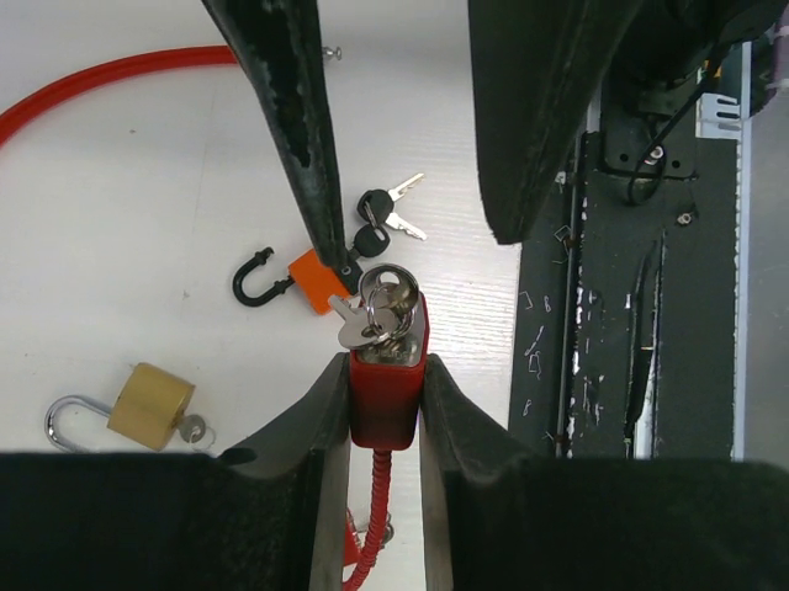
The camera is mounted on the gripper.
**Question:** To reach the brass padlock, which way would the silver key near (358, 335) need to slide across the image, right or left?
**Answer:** Left

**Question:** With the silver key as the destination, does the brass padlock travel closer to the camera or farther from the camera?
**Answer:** Closer

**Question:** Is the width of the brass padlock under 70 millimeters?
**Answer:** Yes

